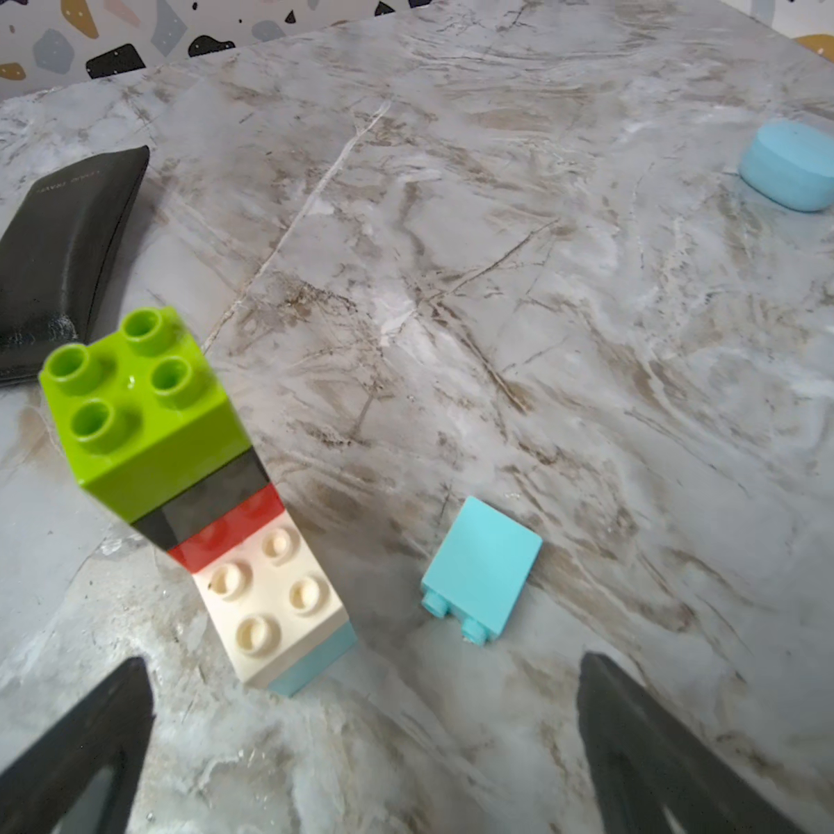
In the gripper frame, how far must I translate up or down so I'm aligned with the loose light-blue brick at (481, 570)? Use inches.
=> It's 1.5 in down.
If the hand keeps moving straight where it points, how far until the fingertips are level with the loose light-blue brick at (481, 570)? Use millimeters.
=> 68 mm forward.
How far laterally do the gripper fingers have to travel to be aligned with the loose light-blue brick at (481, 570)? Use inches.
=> 1.6 in to the right, more or less.
